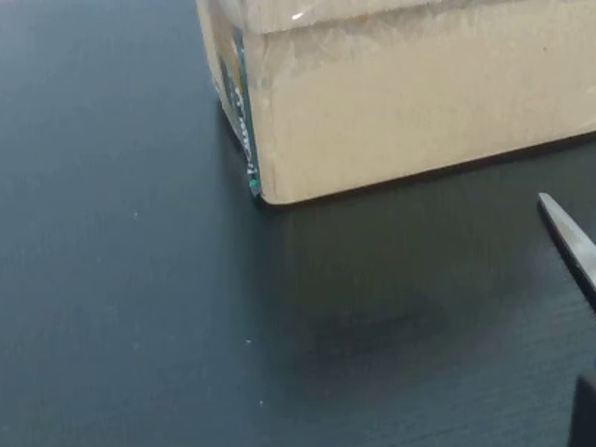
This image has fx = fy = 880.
Question: For pixel (180, 57) and pixel (452, 73), which is farther from the camera?
1. pixel (452, 73)
2. pixel (180, 57)
Answer: 2

Question: Which sits closer to the camera, pixel (376, 189) or pixel (560, 325), in this frame?
1. pixel (560, 325)
2. pixel (376, 189)
Answer: 1

Question: Depth comparison between pixel (176, 190) and pixel (417, 289): which is farther?
1. pixel (176, 190)
2. pixel (417, 289)
Answer: 1

